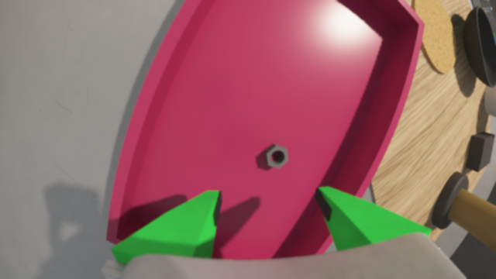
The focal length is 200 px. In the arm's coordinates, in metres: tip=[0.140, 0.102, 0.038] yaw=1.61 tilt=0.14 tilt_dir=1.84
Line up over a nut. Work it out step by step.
Nut: at (280, 160)
Where the gripper would land: (258, 173)
Gap right in the image: about 0.014 m
Gap up in the image: about 0.009 m
Image right, in the arm's axes = (cos(yaw), sin(yaw)) = (cos(1.61), sin(1.61)) = (-0.039, 0.999)
Image up, in the arm's axes = (-sin(yaw), cos(yaw)) = (-0.999, -0.039)
Move = gap right * image right + gap up * image up = 0.014 * (-0.039, 0.999) + 0.009 * (-0.999, -0.039) = (-0.010, 0.014) m
New position = tip + move = (0.140, 0.102) + (-0.010, 0.014) = (0.130, 0.116) m
Length of the move = sqrt((-0.010)^2 + 0.014^2) = 0.017 m
Lined up to begin with (within 0.02 m)? 0.017 < 0.02, so yes
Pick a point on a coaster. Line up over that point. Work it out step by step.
Coaster: at (436, 34)
Where the gripper would land: (258, 173)
Gap right in the image: about 0.196 m
Gap up in the image: about 0.127 m
Image right, in the arm's axes = (cos(yaw), sin(yaw)) = (cos(1.61), sin(1.61)) = (-0.039, 0.999)
Image up, in the arm's axes = (-sin(yaw), cos(yaw)) = (-0.999, -0.039)
Move = gap right * image right + gap up * image up = 0.196 * (-0.039, 0.999) + 0.127 * (-0.999, -0.039) = (-0.135, 0.191) m
New position = tip + move = (0.140, 0.102) + (-0.135, 0.191) = (0.005, 0.293) m
Length of the move = sqrt((-0.135)^2 + 0.191^2) = 0.234 m
Lined up to begin with (within 0.02 m)? 0.234 >= 0.02, so no
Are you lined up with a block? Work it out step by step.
Block: at (473, 151)
Where the gripper would land: (258, 173)
Gap right in the image: about 0.344 m
Gap up in the image: about -0.010 m (as if seen from straight overhead; perspective puts the point's pixel above the landing spot)
Image right, in the arm's axes = (cos(yaw), sin(yaw)) = (cos(1.61), sin(1.61)) = (-0.039, 0.999)
Image up, in the arm's axes = (-sin(yaw), cos(yaw)) = (-0.999, -0.039)
Move = gap right * image right + gap up * image up = 0.344 * (-0.039, 0.999) + (-0.010) * (-0.999, -0.039) = (-0.003, 0.344) m
New position = tip + move = (0.140, 0.102) + (-0.003, 0.344) = (0.137, 0.446) m
Length of the move = sqrt((-0.003)^2 + 0.344^2) = 0.344 m
Lined up (within 0.02 m)? 0.344 >= 0.02, so no
